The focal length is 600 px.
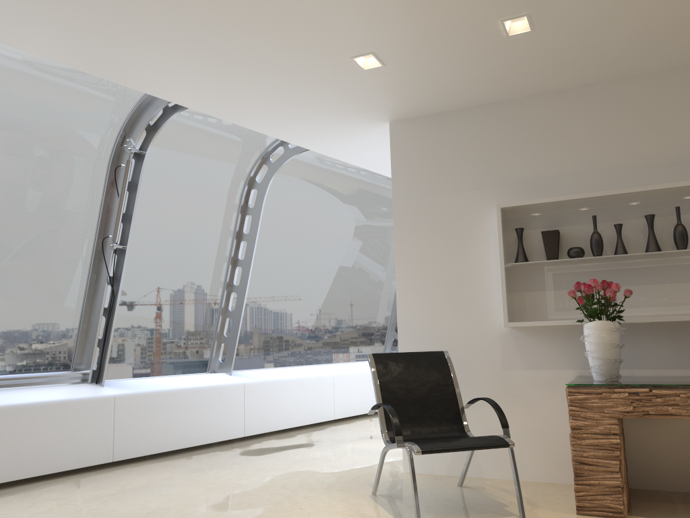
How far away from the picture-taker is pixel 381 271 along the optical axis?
29.8ft

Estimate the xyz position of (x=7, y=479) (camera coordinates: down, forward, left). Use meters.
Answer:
(1.69, 4.58, 2.58)

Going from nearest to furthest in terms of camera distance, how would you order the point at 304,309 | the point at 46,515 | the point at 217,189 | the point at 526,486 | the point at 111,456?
1. the point at 46,515
2. the point at 526,486
3. the point at 111,456
4. the point at 217,189
5. the point at 304,309

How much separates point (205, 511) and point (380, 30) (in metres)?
3.19

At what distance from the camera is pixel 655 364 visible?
4.08 m

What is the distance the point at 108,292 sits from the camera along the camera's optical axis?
5650 millimetres

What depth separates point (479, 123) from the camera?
4805 mm

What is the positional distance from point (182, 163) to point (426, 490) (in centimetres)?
386

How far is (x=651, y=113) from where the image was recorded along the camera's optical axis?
4.27 metres

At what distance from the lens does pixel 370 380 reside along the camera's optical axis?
8340 mm

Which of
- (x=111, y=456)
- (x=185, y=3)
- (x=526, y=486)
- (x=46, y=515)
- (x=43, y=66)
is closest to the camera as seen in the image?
(x=185, y=3)

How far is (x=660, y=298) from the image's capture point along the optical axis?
13.0ft

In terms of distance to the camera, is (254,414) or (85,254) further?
(254,414)

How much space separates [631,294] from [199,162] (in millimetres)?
4233

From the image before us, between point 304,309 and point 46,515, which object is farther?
point 304,309

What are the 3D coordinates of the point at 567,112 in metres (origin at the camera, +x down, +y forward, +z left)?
(-1.11, 4.52, -1.68)

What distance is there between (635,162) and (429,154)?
5.07 feet

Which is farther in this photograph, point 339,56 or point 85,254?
point 85,254

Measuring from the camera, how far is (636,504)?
12.1 feet

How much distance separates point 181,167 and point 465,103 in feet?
9.58

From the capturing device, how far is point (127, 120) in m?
5.33

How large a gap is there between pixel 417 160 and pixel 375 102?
61 centimetres

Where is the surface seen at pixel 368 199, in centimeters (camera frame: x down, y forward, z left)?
(-83, 834, -32)
